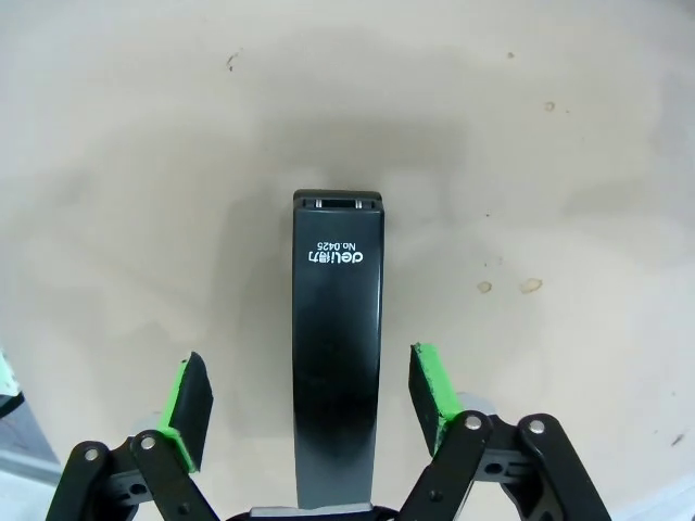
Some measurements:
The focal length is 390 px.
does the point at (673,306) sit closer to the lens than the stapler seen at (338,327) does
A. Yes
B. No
B
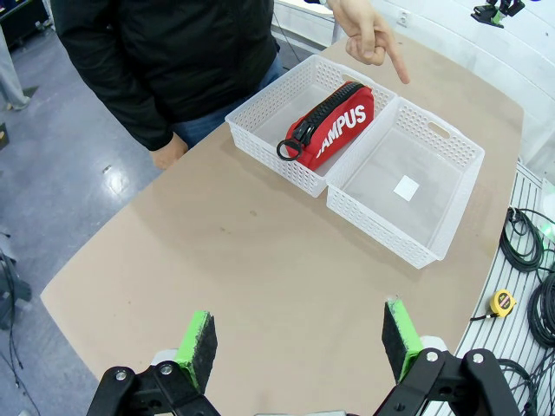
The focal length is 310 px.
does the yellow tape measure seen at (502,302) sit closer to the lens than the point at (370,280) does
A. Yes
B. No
B
